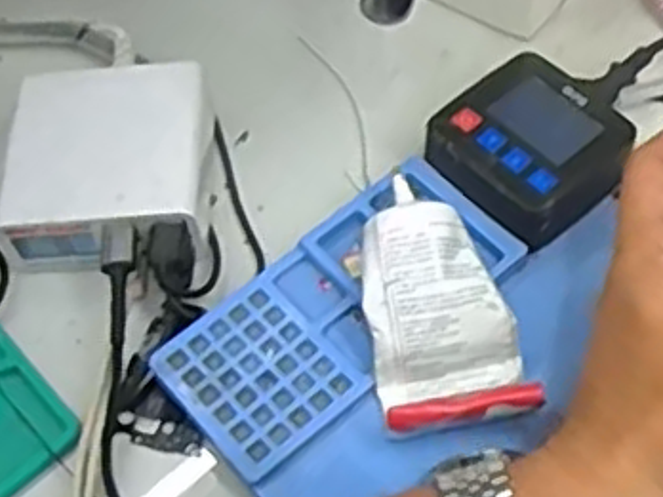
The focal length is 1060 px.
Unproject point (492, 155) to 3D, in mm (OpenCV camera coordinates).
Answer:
(68, -40, 450)

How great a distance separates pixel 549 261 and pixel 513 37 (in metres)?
0.14

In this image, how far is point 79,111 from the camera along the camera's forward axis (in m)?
0.47

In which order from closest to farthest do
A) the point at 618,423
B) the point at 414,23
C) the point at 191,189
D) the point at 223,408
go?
the point at 618,423
the point at 223,408
the point at 191,189
the point at 414,23

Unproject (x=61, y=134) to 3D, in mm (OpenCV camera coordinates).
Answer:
(-118, -50, 466)

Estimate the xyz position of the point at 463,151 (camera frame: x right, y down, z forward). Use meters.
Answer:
(0.057, -0.042, 0.453)

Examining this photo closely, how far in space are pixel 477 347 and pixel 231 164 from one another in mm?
157

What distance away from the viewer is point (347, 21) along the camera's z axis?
55.7 centimetres

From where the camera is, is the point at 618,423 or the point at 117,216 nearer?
the point at 618,423

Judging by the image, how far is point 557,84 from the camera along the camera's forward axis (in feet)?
1.53

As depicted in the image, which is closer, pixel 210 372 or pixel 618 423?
pixel 618 423

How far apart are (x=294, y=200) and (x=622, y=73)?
16.4cm

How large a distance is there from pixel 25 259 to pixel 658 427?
281 millimetres

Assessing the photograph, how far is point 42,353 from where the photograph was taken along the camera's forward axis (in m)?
0.47

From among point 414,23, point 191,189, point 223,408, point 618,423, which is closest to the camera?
point 618,423

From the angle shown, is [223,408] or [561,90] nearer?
[223,408]

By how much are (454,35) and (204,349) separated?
21.9cm

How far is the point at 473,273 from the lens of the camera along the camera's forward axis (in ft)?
1.37

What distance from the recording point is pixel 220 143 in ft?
1.66

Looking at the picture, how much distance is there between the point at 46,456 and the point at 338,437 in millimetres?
116

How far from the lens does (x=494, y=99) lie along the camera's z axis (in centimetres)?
47.2

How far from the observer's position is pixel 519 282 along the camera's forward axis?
447 mm

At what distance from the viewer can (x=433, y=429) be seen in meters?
0.41
